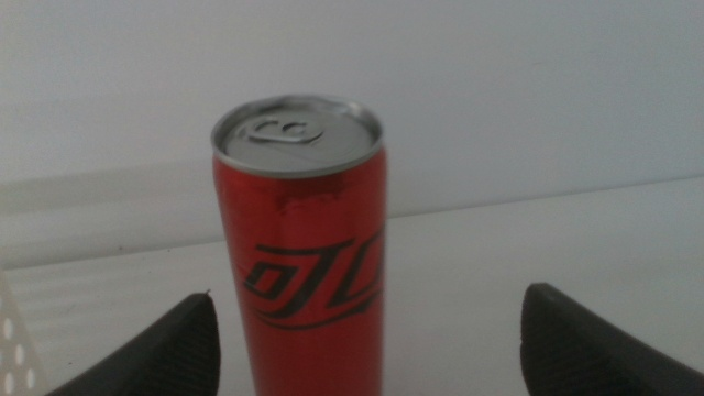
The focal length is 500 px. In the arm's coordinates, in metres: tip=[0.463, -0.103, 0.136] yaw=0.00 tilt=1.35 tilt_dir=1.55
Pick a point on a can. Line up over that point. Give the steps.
Can: pixel (303, 242)
Where the gripper would land: below the image
Gap right in the image: about -0.021 m
Gap up in the image: about 0.064 m
Image right, in the arm's axes = (cos(yaw), sin(yaw)) = (cos(0.00), sin(0.00)) = (1.000, 0.000)
Image up, in the arm's axes = (-sin(yaw), cos(yaw)) = (0.000, 1.000)
Move = gap right * image right + gap up * image up = -0.021 * (1.000, 0.000) + 0.064 * (0.000, 1.000) = (-0.021, 0.064) m
Target = tip + move = (0.463, -0.103) + (-0.021, 0.064) = (0.442, -0.039) m
Distance to move = sqrt((-0.021)^2 + 0.064^2) = 0.067 m
Lined up before moving (within 0.02 m)? 0.067 >= 0.02, so no
